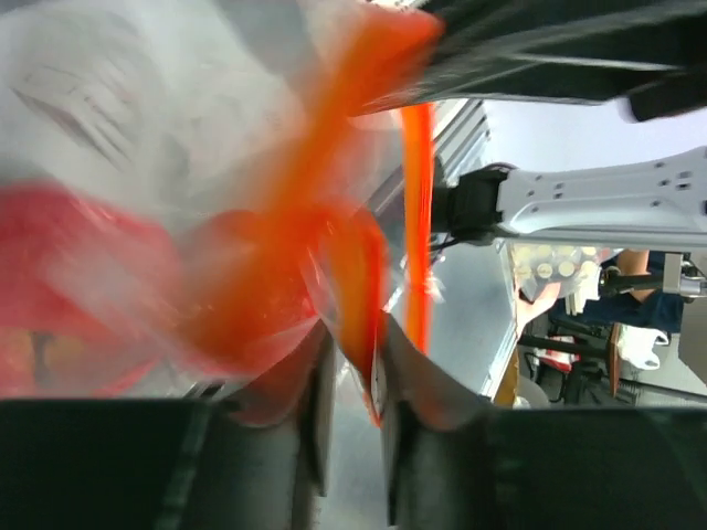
Point column 20, row 151 is at a depth of 0.250 metres.
The camera sees point column 451, row 22 at a depth of 0.093 metres.
The picture puts point column 453, row 220 at a depth of 0.541 metres.
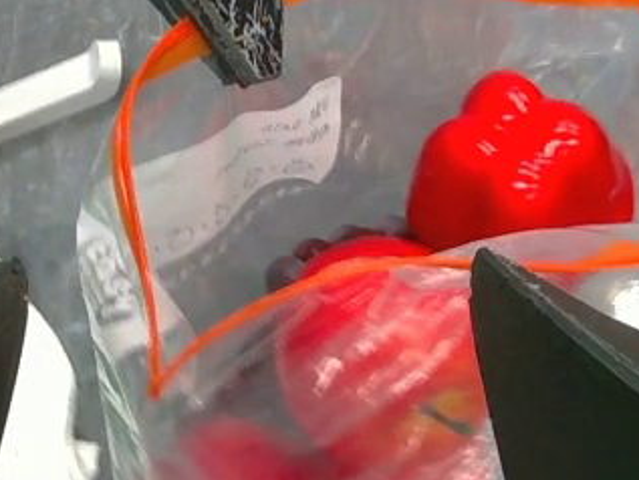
Point column 31, row 115 is at a depth of 0.496 metres.
The camera sees point column 517, row 172 at a depth of 0.247 metres.
The picture puts point column 95, row 420 at a depth of 0.434 metres.
